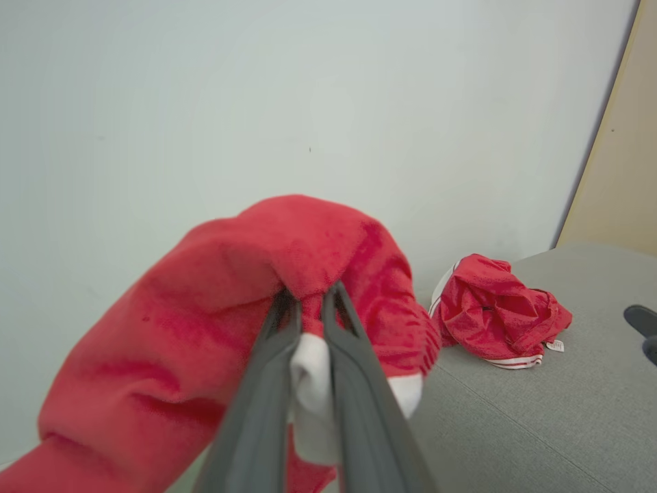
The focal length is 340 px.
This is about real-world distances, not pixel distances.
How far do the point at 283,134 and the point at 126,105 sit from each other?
264mm

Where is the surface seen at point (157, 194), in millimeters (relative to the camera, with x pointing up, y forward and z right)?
(85, 522, -277)

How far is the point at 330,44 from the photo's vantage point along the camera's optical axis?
620 mm

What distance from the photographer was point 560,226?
155.7cm

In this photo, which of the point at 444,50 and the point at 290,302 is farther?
the point at 444,50

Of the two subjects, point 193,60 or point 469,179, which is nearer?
point 193,60

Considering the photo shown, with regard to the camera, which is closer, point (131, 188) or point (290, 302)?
point (290, 302)

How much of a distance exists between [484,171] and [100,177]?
1.008 meters

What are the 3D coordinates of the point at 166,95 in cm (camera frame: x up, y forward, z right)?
(22.6, 48.6, -24.2)

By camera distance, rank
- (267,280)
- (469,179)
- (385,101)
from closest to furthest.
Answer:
(267,280)
(385,101)
(469,179)

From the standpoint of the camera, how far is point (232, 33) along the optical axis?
51.4cm

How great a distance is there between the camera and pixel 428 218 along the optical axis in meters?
0.973

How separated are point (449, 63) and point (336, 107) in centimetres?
34.2

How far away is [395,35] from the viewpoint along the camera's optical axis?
2.283 ft

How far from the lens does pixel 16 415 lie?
1.594ft

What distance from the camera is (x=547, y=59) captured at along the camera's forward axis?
41.43 inches

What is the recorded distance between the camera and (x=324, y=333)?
3.23 inches

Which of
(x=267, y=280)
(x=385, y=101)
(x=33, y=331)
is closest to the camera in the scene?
(x=267, y=280)

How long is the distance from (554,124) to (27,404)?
1.637 metres

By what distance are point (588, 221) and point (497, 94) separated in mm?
861

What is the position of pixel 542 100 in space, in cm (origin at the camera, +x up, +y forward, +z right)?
(46.5, 111.3, 68.3)

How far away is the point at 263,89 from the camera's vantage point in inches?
22.55

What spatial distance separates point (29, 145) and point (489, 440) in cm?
72.3
